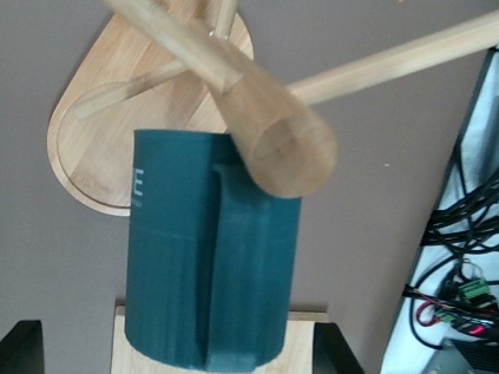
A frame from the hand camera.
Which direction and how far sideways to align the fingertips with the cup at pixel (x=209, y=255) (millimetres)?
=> 11 millimetres to the right
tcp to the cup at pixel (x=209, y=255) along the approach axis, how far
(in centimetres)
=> 0.9 centimetres
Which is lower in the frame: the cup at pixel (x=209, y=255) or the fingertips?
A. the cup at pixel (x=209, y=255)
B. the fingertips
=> B. the fingertips
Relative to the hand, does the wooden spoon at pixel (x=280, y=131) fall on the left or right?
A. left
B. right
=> B. right
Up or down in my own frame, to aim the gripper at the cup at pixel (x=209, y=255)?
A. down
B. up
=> B. up
